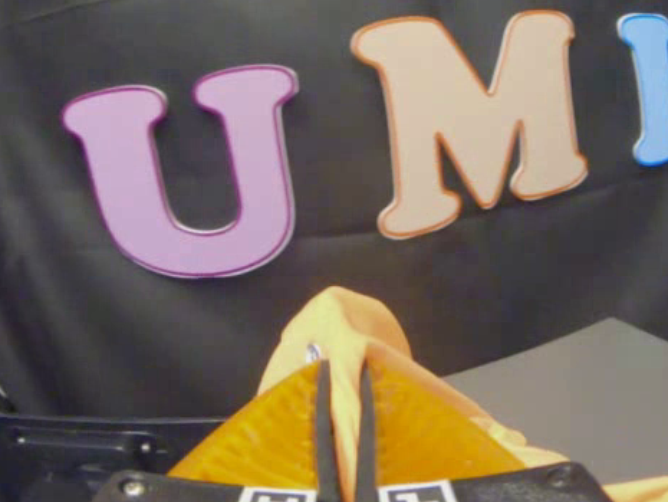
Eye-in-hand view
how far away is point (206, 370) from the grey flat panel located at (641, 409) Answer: 584 millimeters
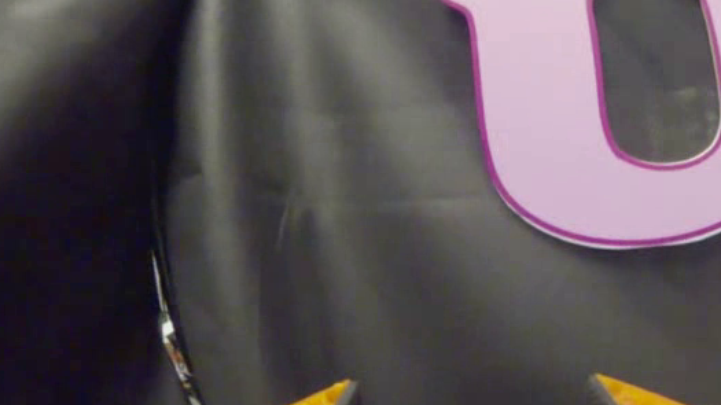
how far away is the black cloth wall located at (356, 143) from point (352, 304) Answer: 154 millimeters
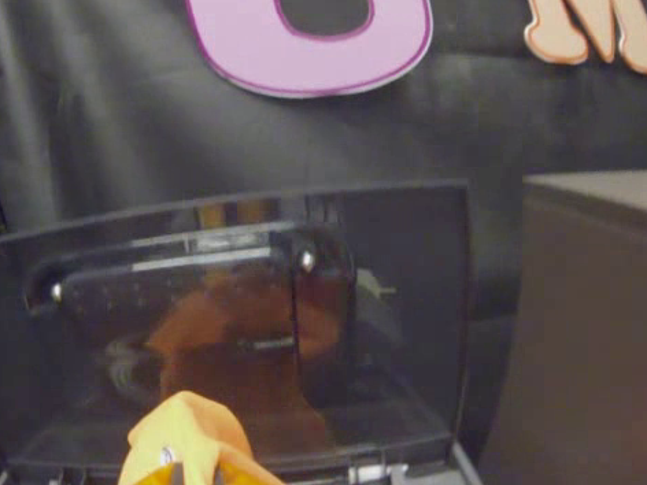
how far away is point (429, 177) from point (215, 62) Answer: 287 millimeters
